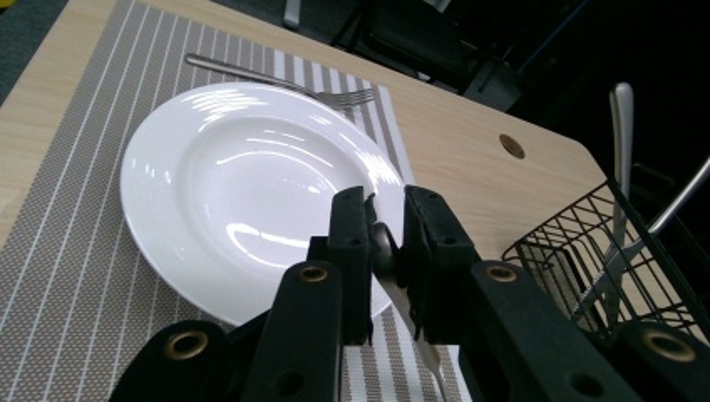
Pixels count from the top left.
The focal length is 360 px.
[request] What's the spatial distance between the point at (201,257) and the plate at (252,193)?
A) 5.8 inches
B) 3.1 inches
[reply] B
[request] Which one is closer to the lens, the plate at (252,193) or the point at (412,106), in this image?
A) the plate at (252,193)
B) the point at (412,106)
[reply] A
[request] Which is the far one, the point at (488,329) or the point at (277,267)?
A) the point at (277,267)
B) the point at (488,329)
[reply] A
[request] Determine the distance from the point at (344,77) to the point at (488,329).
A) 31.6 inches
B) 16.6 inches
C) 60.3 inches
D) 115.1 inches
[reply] B
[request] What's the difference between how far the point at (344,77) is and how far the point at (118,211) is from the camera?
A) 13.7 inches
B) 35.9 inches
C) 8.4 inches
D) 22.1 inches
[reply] C
